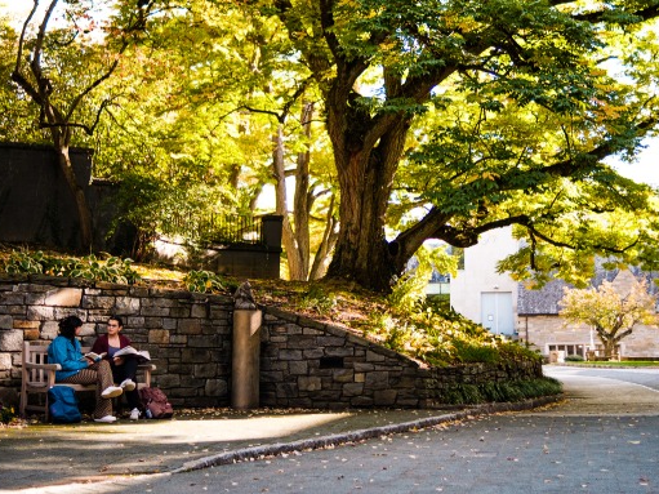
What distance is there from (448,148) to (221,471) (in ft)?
30.7

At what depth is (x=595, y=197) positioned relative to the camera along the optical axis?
69.6ft

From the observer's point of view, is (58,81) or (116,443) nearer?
(116,443)

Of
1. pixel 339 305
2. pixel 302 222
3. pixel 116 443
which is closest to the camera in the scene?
pixel 116 443

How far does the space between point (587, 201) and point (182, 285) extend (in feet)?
34.6

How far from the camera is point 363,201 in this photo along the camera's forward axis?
19.0 m

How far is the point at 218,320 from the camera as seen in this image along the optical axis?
14158 millimetres

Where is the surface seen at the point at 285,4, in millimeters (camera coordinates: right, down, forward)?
(-904, -5040, 18815)

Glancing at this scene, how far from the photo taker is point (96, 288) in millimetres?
13272

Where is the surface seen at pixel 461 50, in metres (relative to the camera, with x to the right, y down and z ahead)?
(2.03, -3.02, 13.77)

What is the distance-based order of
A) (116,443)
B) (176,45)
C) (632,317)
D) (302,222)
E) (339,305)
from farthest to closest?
1. (632,317)
2. (302,222)
3. (176,45)
4. (339,305)
5. (116,443)

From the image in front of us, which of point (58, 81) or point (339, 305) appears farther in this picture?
point (58, 81)

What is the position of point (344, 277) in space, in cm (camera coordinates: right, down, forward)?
(33, 65, 1893)

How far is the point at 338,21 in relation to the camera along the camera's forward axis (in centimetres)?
1591

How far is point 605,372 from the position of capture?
34877 mm

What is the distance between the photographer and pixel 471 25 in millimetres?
13847

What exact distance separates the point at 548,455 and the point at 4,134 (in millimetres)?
16802

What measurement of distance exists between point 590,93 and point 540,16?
4.49 feet

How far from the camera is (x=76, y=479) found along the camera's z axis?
268 inches

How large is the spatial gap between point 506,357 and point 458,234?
4616mm

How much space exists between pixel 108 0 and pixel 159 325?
26.5 ft

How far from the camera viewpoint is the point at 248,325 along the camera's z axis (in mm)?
13959

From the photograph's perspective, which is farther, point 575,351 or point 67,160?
point 575,351
